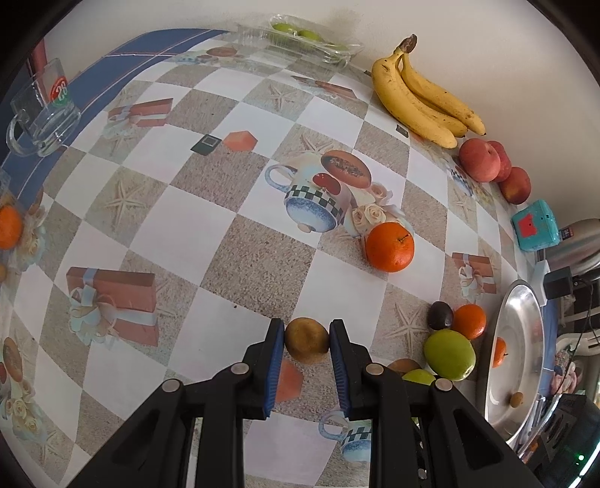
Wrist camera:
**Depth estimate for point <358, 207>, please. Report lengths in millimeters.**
196mm, roughly.

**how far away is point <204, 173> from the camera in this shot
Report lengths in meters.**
About 0.168m.

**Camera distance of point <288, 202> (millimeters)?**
Roughly 180mm from the viewpoint.

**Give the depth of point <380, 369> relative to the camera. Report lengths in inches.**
Estimated at 3.0in.

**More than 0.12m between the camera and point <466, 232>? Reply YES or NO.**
YES

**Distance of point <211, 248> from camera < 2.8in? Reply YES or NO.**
NO

